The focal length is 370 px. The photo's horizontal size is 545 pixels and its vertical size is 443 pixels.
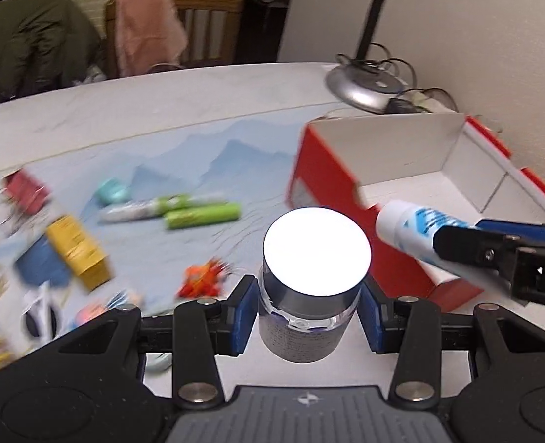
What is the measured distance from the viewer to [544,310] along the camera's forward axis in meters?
0.379

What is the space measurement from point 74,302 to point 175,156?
234 millimetres

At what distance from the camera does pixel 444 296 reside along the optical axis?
0.278 metres

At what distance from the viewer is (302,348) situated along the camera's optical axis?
14.1cm

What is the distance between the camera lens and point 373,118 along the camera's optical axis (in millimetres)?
401

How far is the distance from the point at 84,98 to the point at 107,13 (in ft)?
1.910

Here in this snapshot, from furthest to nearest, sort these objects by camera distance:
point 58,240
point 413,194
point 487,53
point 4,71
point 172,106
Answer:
point 4,71 → point 487,53 → point 172,106 → point 413,194 → point 58,240

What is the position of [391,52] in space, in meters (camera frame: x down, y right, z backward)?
(-0.440, 0.305, -0.860)

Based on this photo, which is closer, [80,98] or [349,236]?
[349,236]

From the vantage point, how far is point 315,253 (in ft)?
0.396

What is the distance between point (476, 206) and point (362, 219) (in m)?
0.288

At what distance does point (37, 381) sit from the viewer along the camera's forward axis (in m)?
0.059

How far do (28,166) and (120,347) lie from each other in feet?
1.451

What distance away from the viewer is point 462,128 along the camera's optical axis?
0.484 meters

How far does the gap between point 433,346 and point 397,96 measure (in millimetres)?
655

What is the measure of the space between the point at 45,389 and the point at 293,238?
0.295 ft

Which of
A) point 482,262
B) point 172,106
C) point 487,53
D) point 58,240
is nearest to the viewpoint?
point 482,262

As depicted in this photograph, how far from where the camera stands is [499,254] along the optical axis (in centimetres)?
12.9

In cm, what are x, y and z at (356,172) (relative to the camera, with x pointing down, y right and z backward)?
(-6.1, 10.5, -45.4)

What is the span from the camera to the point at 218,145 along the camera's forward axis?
49.4cm

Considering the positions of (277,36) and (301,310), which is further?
(277,36)

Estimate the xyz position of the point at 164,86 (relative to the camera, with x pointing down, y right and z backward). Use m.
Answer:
(-0.224, -0.188, -0.581)

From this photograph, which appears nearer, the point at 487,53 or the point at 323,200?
the point at 323,200
